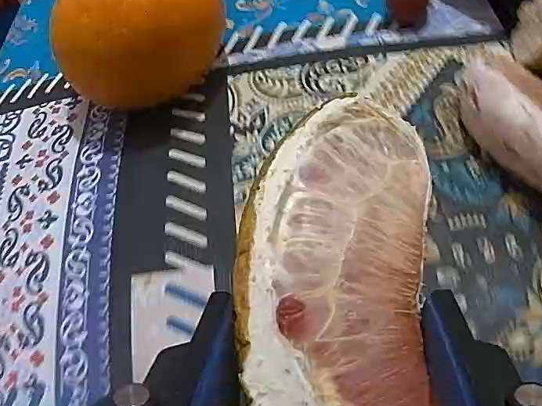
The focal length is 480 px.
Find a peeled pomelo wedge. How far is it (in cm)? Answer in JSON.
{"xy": [330, 242], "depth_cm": 11.2}
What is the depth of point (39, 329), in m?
0.12
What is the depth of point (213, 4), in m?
0.16
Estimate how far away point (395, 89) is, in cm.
17.2
